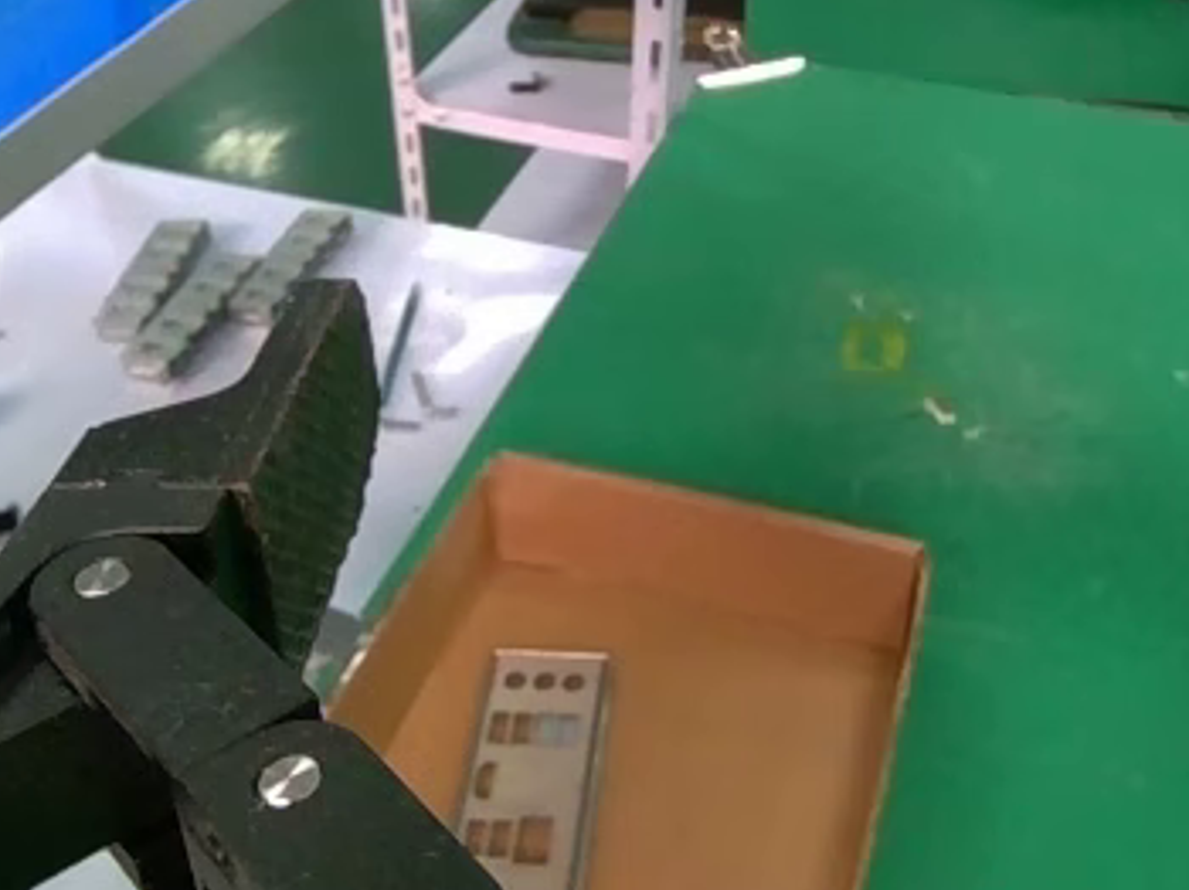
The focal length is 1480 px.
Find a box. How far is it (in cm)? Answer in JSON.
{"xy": [749, 606], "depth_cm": 59.4}
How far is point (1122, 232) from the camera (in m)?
0.837
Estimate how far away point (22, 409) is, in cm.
84.9
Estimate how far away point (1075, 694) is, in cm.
57.1
